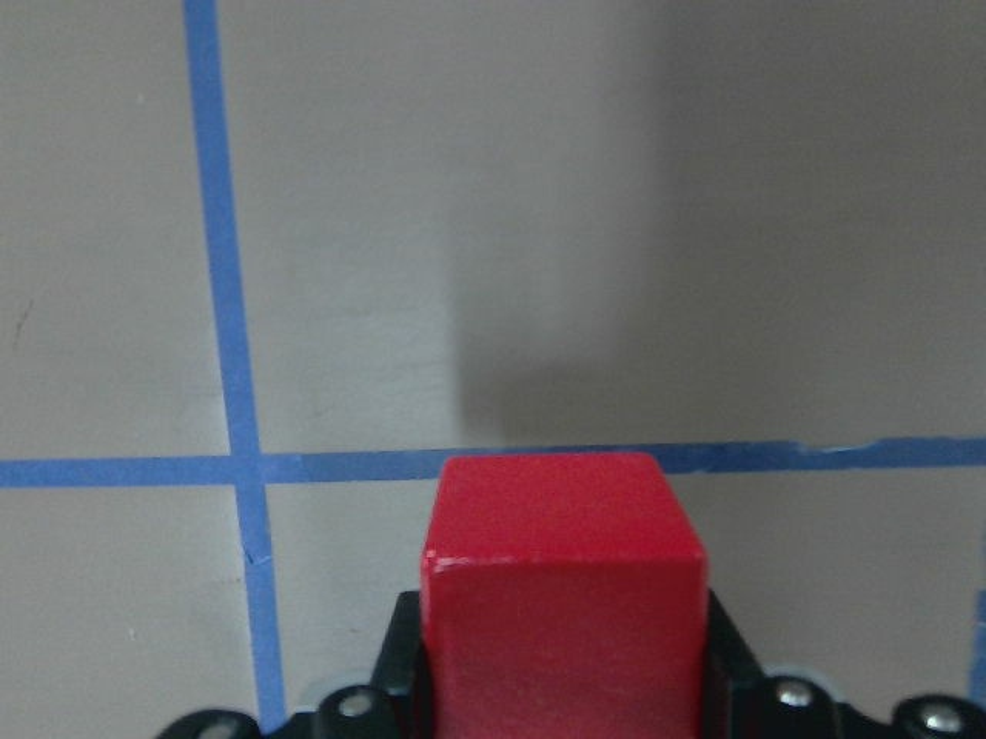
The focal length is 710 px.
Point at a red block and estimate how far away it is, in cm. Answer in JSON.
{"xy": [563, 562], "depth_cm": 12.9}
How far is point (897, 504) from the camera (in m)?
0.221
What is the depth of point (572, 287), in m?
0.214
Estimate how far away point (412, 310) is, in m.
0.219
